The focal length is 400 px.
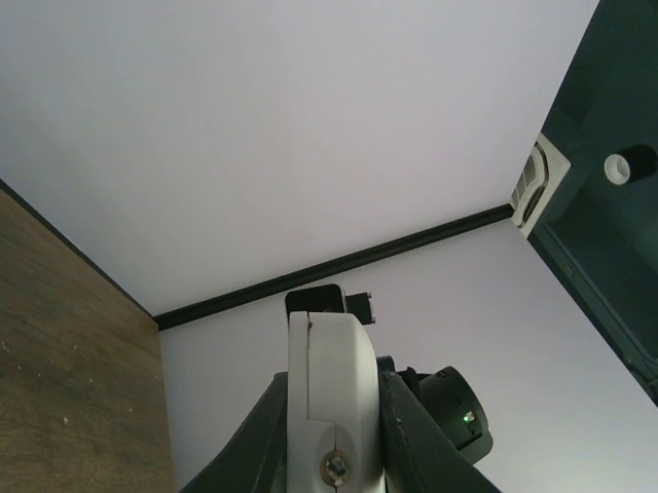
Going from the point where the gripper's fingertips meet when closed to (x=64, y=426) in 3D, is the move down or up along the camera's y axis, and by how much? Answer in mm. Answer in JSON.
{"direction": "down", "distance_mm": 184}

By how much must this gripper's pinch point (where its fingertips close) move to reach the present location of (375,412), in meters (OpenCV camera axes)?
(0.008, -0.003, -0.017)

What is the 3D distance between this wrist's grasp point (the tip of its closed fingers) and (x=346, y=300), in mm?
195

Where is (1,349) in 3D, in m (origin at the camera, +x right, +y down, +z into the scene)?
(-0.363, 0.109, 0.436)

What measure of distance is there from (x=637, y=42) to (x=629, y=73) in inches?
5.63

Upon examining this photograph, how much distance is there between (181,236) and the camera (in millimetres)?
769

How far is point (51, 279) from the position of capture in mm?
567

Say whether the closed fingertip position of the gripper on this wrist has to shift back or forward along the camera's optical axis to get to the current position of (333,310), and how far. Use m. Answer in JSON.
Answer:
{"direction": "forward", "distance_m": 0.183}

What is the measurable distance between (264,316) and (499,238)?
633mm

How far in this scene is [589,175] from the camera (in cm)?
251.1

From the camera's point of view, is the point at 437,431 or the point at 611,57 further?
the point at 611,57

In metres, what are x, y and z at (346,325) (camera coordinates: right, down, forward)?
(0.003, 0.015, 0.079)

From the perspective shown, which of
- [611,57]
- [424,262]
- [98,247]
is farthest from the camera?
[611,57]

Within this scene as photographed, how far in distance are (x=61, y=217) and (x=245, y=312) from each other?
45.3 cm

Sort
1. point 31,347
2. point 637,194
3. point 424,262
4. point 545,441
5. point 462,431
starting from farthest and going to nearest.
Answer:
point 637,194 → point 424,262 → point 545,441 → point 31,347 → point 462,431

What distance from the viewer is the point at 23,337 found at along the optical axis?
474mm

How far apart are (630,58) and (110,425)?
2583 mm

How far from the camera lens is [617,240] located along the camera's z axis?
8.501 ft

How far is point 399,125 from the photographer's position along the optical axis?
0.73 metres

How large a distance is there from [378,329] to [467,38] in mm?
609

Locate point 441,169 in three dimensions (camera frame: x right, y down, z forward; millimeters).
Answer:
(236, -174, 876)

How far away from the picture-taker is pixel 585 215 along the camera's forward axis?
2.73m

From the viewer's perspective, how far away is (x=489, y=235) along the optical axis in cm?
105.6

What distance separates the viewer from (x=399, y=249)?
1034 mm

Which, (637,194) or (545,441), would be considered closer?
(545,441)

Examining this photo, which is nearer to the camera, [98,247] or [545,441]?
[98,247]

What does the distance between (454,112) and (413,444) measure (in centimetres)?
77.4
